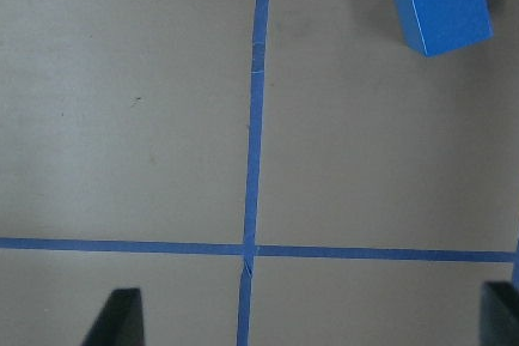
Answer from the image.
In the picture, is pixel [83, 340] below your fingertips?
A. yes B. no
A.

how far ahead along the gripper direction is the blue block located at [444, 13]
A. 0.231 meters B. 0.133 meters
A.

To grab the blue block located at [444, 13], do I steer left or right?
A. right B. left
A.

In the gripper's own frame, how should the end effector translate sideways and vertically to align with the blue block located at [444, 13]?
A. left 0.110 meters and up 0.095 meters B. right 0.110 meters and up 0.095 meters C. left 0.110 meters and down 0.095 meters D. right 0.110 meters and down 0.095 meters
B.

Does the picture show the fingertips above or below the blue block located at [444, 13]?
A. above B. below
B.

